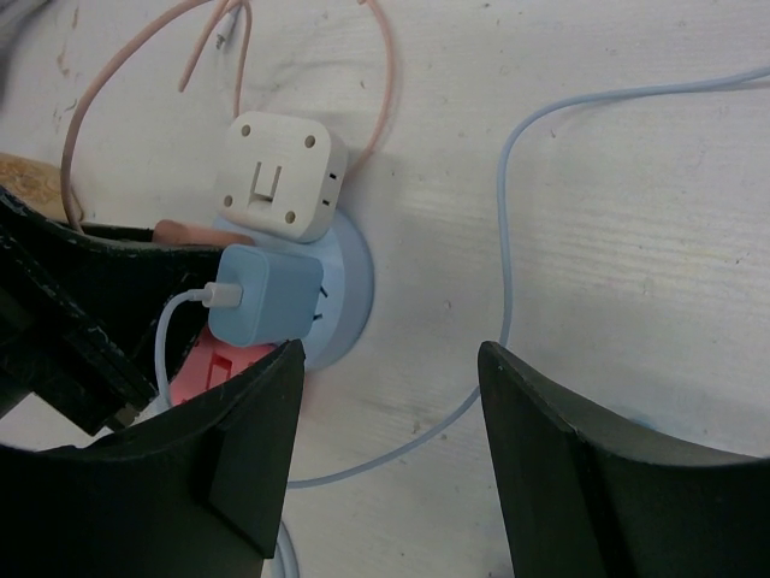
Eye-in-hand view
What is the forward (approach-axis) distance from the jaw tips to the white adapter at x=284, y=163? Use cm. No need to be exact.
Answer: About 11 centimetres, forward only.
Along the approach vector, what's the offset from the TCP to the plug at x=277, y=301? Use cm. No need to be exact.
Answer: About 4 centimetres.
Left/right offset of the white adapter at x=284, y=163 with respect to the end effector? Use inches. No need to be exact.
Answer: 2 inches to the left to line up with the white adapter at x=284, y=163.
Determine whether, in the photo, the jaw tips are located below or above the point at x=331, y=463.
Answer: The jaw tips appear above the point at x=331, y=463 in the photo.
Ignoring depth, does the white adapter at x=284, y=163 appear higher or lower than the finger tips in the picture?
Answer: In the picture, the white adapter at x=284, y=163 appears higher than the finger tips.
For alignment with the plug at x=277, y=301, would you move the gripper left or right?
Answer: It's left for the plug at x=277, y=301.
